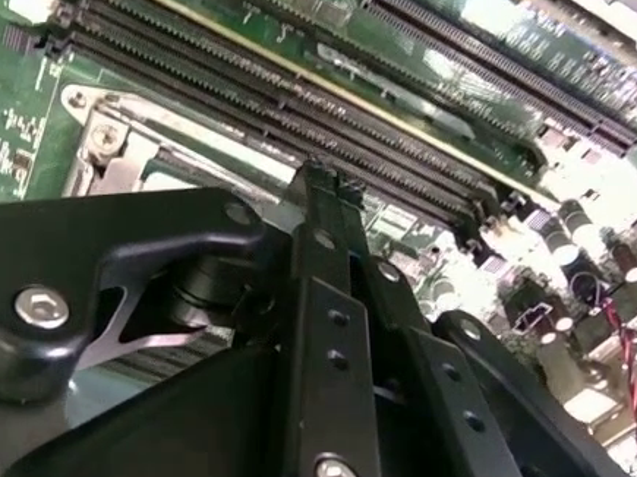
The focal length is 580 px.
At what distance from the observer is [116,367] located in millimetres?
234

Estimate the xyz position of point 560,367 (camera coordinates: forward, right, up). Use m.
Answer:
(0.220, 0.089, -0.048)

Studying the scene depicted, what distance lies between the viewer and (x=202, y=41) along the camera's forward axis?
0.512 feet

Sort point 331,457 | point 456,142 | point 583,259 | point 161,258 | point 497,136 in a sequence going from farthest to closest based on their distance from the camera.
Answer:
point 583,259
point 497,136
point 456,142
point 161,258
point 331,457

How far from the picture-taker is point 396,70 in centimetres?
16.4

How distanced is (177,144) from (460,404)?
0.120m

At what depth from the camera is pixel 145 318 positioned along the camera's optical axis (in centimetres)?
10.2

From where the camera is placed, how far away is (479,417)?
0.085 m

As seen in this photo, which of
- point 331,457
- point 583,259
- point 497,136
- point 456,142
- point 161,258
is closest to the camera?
point 331,457

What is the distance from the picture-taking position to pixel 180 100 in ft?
0.545

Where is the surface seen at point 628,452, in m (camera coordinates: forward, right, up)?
(0.206, 0.106, -0.074)

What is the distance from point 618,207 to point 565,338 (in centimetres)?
5.7

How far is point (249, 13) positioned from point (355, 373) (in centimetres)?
9.5

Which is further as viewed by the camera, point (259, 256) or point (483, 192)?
point (483, 192)

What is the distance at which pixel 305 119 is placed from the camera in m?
0.170

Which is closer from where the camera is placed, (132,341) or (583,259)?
(132,341)

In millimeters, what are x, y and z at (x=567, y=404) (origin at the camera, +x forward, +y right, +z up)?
(212, 88, -59)

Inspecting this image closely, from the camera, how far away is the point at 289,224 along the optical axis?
4.98 inches

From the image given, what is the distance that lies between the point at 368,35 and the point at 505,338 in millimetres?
132

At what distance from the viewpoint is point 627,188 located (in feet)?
0.624

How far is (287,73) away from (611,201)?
0.112m

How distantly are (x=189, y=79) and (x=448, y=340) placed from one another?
0.102 metres

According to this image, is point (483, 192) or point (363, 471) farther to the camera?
point (483, 192)
